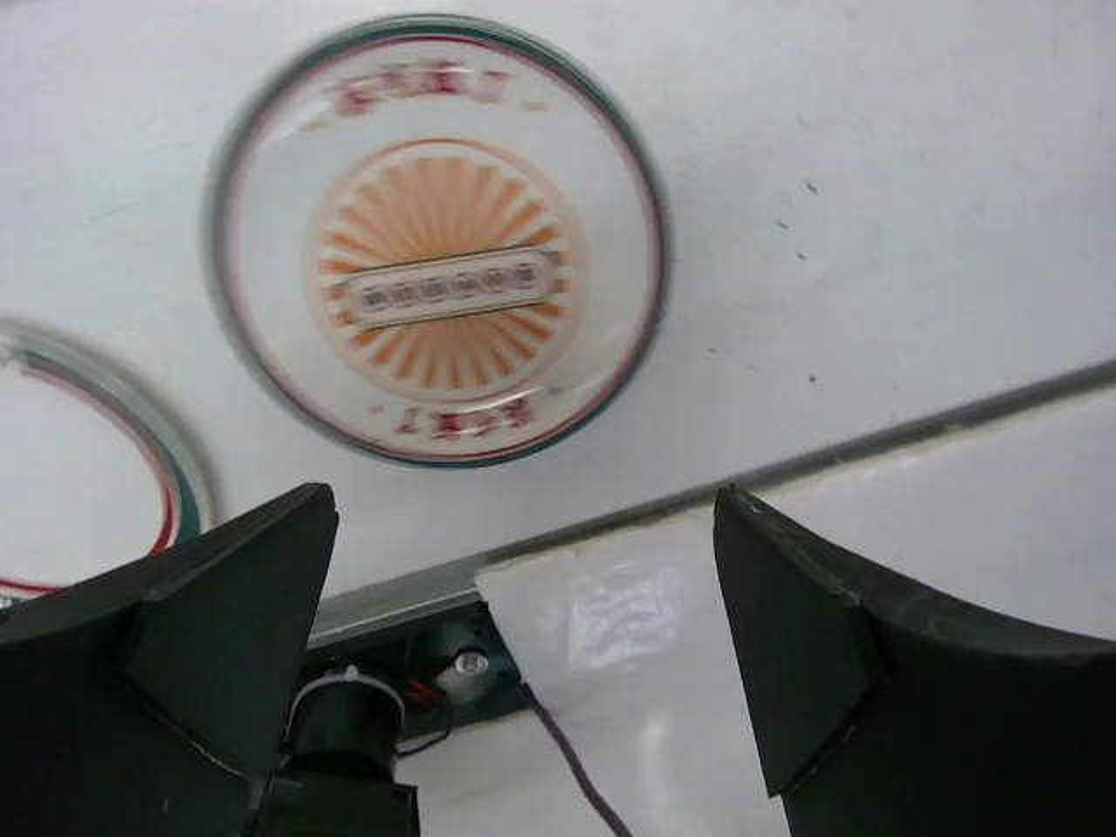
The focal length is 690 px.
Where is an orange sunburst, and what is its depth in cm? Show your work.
Location: (436, 288)
Endpoints: (322, 296), (570, 258)
Size in the image = √((570 - 322)² + (296 - 258)²) = 251 px
Physical size ≈ 10.7 cm
Distance from the camera = focal length × physical size / size in the image = 690 × 10.7 / 251 = 29.4 cm
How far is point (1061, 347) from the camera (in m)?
0.333
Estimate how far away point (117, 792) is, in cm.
7.8
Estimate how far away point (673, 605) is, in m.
0.405
